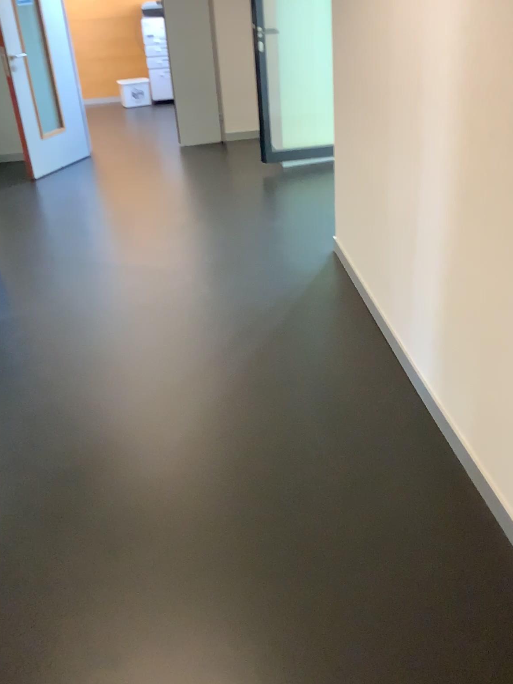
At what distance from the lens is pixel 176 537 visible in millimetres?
2145

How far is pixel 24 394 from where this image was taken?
2.95 metres

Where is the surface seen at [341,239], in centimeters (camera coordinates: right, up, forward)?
(47, 56, 384)

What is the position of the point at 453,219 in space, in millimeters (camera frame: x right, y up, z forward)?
(616, 381, 2182)

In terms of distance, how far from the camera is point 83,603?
6.37 ft

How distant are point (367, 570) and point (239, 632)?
406mm

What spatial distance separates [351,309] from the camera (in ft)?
11.2

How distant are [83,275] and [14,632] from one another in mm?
2528

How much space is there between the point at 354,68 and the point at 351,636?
248cm

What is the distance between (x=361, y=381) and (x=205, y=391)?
0.63 meters

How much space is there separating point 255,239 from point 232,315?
1048 mm

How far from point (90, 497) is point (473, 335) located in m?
1.34

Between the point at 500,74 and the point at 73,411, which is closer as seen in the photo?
the point at 500,74

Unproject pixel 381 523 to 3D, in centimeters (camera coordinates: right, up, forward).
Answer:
(38, -55, 213)

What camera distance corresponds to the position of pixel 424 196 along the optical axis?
2.44 metres

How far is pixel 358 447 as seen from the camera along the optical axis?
247 centimetres

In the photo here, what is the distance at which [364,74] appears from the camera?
9.98 feet

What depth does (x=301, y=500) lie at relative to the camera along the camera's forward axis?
2250mm

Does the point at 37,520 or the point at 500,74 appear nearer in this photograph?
the point at 500,74

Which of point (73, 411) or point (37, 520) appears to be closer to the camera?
point (37, 520)

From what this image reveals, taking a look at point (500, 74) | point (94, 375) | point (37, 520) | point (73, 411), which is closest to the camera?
point (500, 74)

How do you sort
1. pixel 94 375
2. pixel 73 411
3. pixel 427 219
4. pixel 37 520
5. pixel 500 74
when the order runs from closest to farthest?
1. pixel 500 74
2. pixel 37 520
3. pixel 427 219
4. pixel 73 411
5. pixel 94 375

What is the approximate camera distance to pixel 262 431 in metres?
2.60
